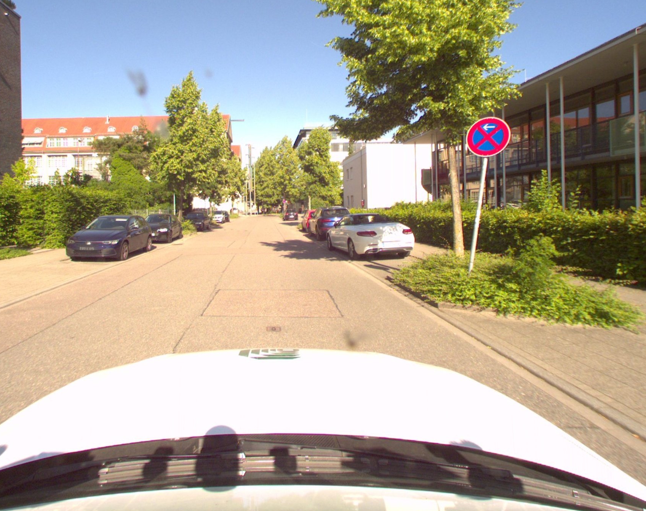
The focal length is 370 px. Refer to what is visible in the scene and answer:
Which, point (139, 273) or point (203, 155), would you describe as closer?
point (139, 273)

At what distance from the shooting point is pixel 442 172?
2895 cm

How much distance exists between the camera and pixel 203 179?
20483mm

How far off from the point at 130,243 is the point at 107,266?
5.70 feet

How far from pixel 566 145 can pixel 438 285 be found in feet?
49.9

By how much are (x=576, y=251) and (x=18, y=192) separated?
20115mm

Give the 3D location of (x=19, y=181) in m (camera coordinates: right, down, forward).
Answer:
(-14.38, -3.35, 15.15)

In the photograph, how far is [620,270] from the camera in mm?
7492

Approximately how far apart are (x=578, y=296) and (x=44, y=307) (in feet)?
25.6

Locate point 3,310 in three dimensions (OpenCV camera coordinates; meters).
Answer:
(-5.30, 0.94, 5.50)

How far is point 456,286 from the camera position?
6178 mm

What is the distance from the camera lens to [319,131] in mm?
28374

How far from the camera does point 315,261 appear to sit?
11.4 metres

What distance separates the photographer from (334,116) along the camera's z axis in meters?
7.17

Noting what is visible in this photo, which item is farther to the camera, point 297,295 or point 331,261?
point 331,261

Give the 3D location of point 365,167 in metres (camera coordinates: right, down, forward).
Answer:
(4.43, -9.84, 42.22)

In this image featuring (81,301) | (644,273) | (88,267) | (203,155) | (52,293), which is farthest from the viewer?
(203,155)

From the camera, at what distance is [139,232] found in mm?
12543

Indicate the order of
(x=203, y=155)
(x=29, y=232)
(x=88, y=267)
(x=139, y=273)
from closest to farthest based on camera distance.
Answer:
(x=139, y=273), (x=88, y=267), (x=29, y=232), (x=203, y=155)

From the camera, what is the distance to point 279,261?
11.2 metres

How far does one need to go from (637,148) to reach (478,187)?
14.9 metres

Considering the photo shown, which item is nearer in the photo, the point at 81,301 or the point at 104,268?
the point at 81,301

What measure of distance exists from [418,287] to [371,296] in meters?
0.79
